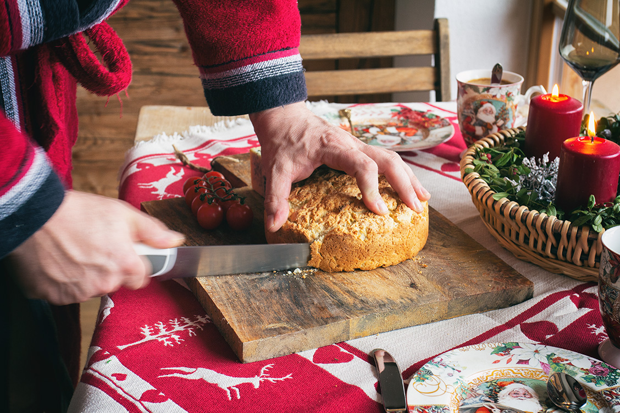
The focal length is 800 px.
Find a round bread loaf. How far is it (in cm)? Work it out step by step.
Position in the image: (350, 224)
Edges: (289, 212), (426, 239)
Size in pixels = √((426 - 289)² + (239 - 212)²) = 140 px
Actual size ≈ 13.9 cm
Depth = focal length · actual size / size in pixels = 800 · 13.9 / 140 = 79.4 cm
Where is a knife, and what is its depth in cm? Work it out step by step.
Position in the image: (223, 258)
Edges: (137, 254), (309, 256)
Size in pixels = √((309 - 137)² + (256 - 254)²) = 172 px
Actual size ≈ 16.2 cm
Depth = focal length · actual size / size in pixels = 800 · 16.2 / 172 = 75.3 cm
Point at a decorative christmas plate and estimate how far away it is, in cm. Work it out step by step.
Position in the image: (395, 126)
Edges: (323, 116), (453, 133)
Size in pixels = √((453 - 323)² + (133 - 116)²) = 131 px
Actual size ≈ 19.0 cm
Depth = focal length · actual size / size in pixels = 800 · 19.0 / 131 = 116.0 cm
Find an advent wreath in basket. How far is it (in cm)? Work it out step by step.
Position in the image: (531, 223)
Edges: (461, 159), (594, 280)
Size in pixels = √((594 - 461)² + (280 - 159)²) = 180 px
Actual size ≈ 17.3 cm
Depth = focal length · actual size / size in pixels = 800 · 17.3 / 180 = 76.9 cm
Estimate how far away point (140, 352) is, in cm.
68.8
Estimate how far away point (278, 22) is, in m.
0.830
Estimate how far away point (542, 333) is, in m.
0.711
